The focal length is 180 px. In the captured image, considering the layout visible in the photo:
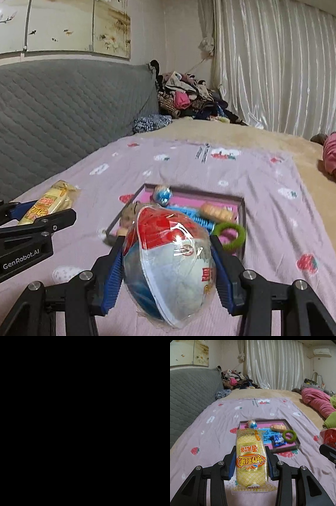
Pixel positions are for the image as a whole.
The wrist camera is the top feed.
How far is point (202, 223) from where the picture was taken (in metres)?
0.434

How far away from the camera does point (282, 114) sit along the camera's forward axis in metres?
2.175

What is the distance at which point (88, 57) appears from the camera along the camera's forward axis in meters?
1.135

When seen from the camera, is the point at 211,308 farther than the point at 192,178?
No

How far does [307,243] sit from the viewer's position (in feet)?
1.067

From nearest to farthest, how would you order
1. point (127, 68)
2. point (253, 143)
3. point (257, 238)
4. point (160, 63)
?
point (257, 238) < point (253, 143) < point (127, 68) < point (160, 63)

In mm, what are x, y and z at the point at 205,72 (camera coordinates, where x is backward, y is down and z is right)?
(-2415, -1428, 538)

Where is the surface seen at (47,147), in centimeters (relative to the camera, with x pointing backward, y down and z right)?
(-71.6, -11.2, -55.1)

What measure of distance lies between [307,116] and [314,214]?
8.153ft

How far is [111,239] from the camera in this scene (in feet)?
1.233

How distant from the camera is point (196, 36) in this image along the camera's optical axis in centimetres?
223.1

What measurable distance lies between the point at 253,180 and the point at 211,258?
0.584 m

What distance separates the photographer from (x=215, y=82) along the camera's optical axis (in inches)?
93.80

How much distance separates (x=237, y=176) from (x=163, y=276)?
0.611m

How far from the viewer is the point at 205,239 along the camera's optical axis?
0.088 metres

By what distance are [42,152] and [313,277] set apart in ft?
3.351

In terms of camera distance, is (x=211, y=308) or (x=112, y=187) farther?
(x=112, y=187)
